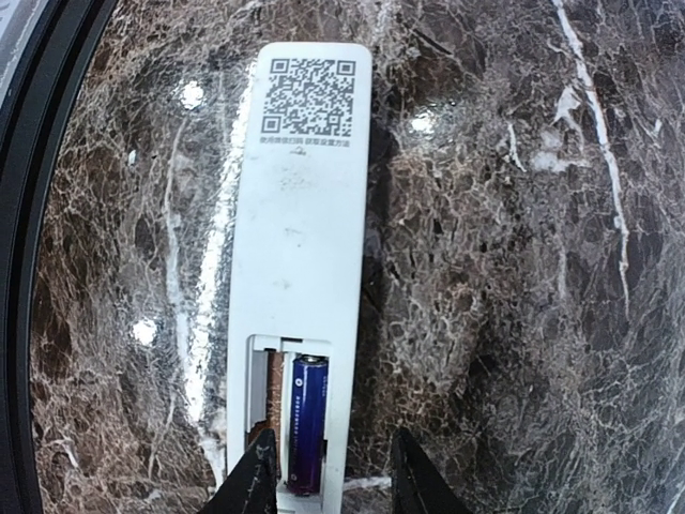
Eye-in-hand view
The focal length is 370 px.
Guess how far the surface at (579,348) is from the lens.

around 4.4 inches

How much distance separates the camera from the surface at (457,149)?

around 4.6 inches

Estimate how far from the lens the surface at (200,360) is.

around 4.6 inches

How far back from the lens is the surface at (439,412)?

around 4.5 inches

